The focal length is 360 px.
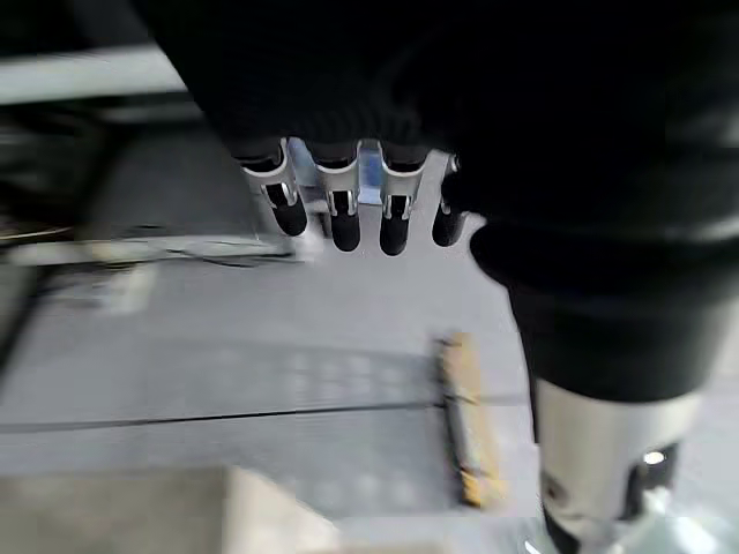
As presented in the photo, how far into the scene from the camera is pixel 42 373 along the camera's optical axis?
2.326ft

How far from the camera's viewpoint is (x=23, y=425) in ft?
2.147

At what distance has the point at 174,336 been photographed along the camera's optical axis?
2.506 ft

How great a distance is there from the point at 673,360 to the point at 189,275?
0.936 metres

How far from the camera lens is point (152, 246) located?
814mm

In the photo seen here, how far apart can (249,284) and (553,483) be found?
798 millimetres

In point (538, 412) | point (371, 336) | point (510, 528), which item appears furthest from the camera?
point (371, 336)

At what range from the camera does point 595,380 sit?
0.234 feet

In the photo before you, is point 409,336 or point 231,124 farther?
point 409,336

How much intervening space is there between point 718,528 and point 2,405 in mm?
1242

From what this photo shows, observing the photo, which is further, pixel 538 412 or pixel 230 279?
pixel 230 279

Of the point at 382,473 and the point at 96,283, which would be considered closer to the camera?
the point at 382,473

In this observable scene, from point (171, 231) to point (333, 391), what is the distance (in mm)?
594

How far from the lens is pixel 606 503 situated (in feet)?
0.436

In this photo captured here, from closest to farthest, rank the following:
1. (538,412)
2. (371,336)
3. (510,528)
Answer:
(538,412)
(510,528)
(371,336)

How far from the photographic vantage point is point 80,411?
0.672m

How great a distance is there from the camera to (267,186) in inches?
6.28

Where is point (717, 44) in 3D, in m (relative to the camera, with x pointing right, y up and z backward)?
(0.036, 0.027, -0.037)

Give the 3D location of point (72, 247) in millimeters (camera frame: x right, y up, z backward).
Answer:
(-675, 114, -801)

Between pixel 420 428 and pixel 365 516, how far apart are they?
17.3 centimetres

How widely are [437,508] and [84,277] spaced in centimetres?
90.4

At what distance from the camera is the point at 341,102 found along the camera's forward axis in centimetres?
5.7

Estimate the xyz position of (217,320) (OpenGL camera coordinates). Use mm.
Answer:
(-346, -48, -789)
